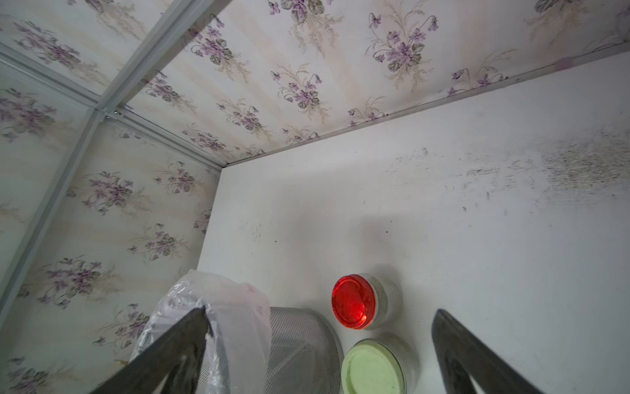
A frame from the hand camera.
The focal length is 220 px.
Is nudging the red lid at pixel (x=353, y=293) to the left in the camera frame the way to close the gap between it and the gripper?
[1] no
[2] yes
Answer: 2
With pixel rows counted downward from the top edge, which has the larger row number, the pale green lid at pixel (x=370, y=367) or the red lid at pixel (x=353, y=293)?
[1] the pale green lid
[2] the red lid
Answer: 1
